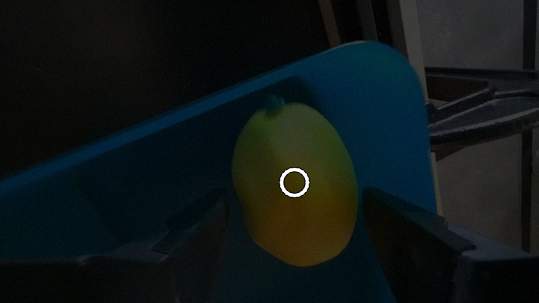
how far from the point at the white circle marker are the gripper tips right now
0.8 inches

